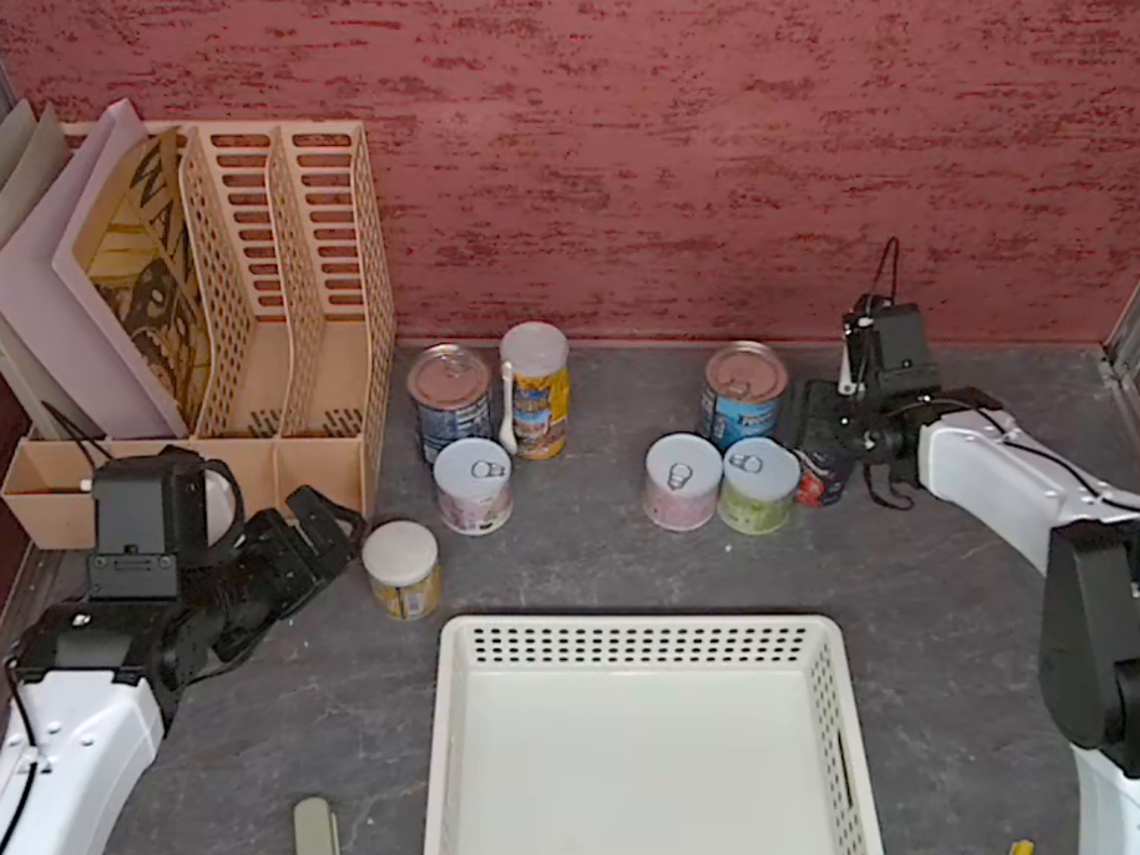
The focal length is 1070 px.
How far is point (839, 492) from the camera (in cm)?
107.4
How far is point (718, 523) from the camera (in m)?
1.075
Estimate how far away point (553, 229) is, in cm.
115.0
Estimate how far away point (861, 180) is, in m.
1.100
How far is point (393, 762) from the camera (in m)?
0.919
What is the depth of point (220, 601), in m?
0.672
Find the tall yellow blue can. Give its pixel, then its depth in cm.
(535, 365), 103.1 cm
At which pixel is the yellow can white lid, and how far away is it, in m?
(400, 558), 0.964 m
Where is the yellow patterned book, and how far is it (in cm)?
(152, 313), 101.2 cm
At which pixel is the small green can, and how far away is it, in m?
(759, 474), 1.045 m
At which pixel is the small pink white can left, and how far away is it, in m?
(473, 476), 1.042 m
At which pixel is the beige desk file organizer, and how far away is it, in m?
(296, 216), 1.119 m
